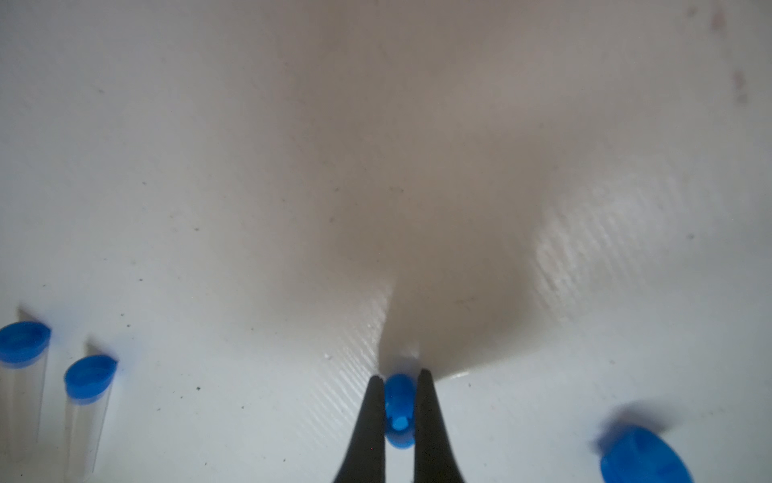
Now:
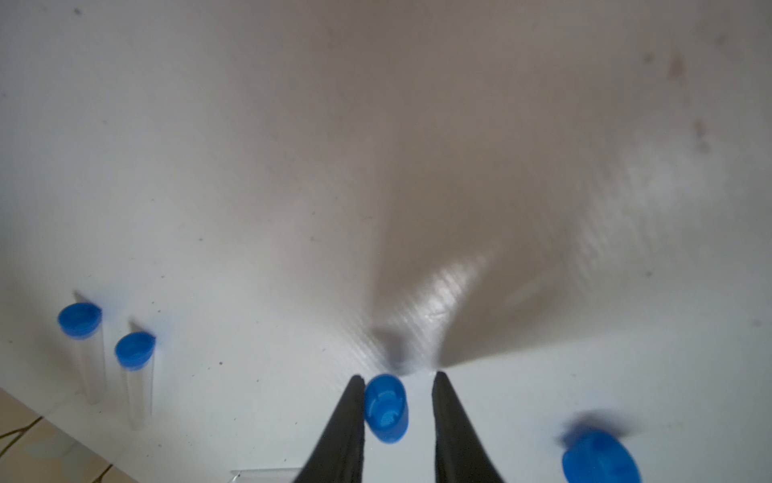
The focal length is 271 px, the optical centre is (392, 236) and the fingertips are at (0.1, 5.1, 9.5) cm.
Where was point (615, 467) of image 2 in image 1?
[660, 467]
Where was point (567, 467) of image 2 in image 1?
[607, 475]
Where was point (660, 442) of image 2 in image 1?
[705, 433]
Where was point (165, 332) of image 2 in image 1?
[131, 354]
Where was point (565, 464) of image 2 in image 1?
[605, 471]
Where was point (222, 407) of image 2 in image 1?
[192, 446]
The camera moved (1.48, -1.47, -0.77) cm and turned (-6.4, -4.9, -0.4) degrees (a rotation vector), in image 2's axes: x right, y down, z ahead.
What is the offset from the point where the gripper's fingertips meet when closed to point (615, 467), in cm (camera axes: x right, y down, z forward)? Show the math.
Same point in image 1: (660, 467)
Lens distortion: small
Without the rotation = (660, 467) rotated by (6.4, 4.9, 0.4) degrees = (681, 438)
Shift in x = 681 - 615 = 66 px
Pixels from centre = 681 - 392 = 289 px
Depth = (focal length * move right - pixels from centre * move ahead) / shift = (271 * 1.48 - 289 * (-0.77)) / 66 = (401.08 - (-222.53)) / 66 = 623.61 / 66 = 9.4 cm
Right of the camera ≈ 7.8 cm
Down from the camera ≈ 7.6 cm
Offset = (right, down, depth) - fingertips = (7.8, 7.6, 9.4) - (0.1, 5.1, 9.5) = (7.7, 2.5, -0.1) cm
If I closed now, would that point be between the fingertips? no
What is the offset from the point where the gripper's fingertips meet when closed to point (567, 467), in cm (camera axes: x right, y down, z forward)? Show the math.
Same point in image 1: (607, 475)
Lens distortion: small
Without the rotation = (607, 475) rotated by (6.4, 4.9, 0.4) degrees = (624, 442)
Shift in x = 624 - 567 = 57 px
Pixels from centre = 624 - 392 = 232 px
Depth = (focal length * move right - pixels from centre * move ahead) / shift = (271 * 1.48 - 232 * (-0.77)) / 57 = (401.08 - (-178.64)) / 57 = 579.72 / 57 = 10.2 cm
Right of the camera ≈ 6.6 cm
Down from the camera ≈ 8.2 cm
Offset = (right, down, depth) - fingertips = (6.6, 8.2, 10.2) - (0.1, 5.1, 9.5) = (6.5, 3.1, 0.7) cm
If I closed now, would that point be between the fingertips? no
